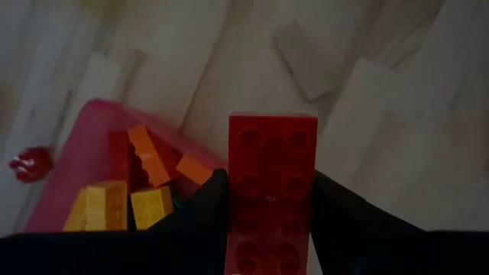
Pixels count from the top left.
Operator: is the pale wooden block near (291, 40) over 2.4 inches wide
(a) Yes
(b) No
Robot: b
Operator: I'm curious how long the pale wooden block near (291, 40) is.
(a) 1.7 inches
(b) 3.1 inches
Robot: b
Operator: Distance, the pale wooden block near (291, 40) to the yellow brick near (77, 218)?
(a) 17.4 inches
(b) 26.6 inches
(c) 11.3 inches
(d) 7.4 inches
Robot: c
